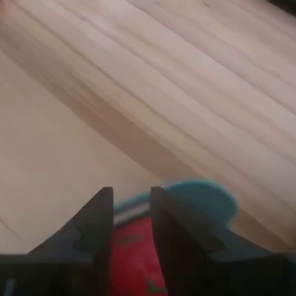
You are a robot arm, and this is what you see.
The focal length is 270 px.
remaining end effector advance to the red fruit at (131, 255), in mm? 12 mm.
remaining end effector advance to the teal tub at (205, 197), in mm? 29 mm.
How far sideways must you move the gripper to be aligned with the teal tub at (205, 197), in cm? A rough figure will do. Right 4 cm.
